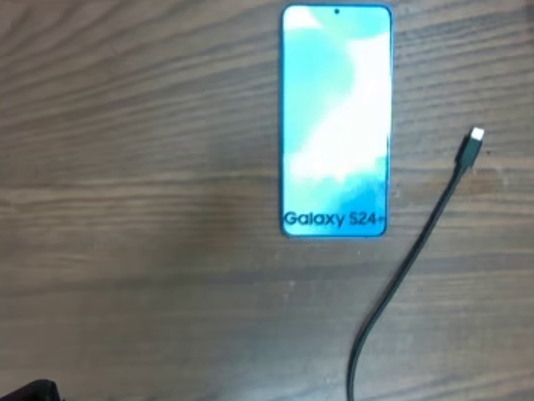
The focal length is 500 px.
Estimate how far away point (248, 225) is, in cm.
35.4
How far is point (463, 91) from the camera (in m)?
0.34
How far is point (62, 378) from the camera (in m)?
0.37
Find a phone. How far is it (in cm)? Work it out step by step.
Location: (337, 35)
Endpoints: (336, 5), (336, 236)
Apparent span = 236 - 5 = 231 px
Physical span ≈ 15.5 cm
Depth = focal length · physical span / apparent span = 500 · 15.5 / 231 = 33.5 cm
